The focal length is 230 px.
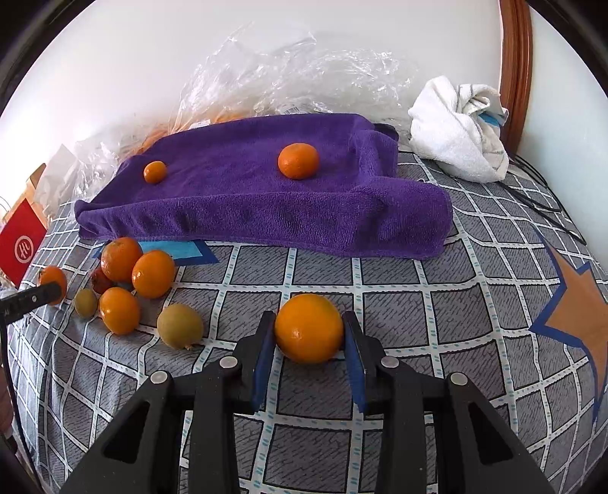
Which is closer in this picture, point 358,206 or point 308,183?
point 358,206

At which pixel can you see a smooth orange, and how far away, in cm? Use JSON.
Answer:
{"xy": [309, 327], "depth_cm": 9.8}

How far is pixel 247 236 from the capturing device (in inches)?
6.53

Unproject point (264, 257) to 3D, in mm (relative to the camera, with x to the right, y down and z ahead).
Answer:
(-30, 0, 160)

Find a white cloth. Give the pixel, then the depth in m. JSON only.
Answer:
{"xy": [460, 129], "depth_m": 0.177}

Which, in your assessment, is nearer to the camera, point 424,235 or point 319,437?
point 319,437

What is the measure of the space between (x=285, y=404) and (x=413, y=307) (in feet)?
0.28

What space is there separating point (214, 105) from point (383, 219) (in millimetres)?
396

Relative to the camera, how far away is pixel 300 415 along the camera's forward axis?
9.4 cm

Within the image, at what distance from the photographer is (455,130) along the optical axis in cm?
18.1

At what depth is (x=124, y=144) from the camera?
0.970 ft

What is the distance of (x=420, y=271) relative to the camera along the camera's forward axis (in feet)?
0.46

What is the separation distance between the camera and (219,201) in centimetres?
15.1

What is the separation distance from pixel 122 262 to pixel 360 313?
177mm

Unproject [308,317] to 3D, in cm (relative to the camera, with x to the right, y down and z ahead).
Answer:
(0.0, 2.6, 10.0)

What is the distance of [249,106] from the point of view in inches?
13.58

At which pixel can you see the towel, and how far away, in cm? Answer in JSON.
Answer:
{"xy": [265, 198], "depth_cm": 14.6}

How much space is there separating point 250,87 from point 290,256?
1.193 ft

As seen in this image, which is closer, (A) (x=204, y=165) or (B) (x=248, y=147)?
(A) (x=204, y=165)

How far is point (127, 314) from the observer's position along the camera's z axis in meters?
0.12
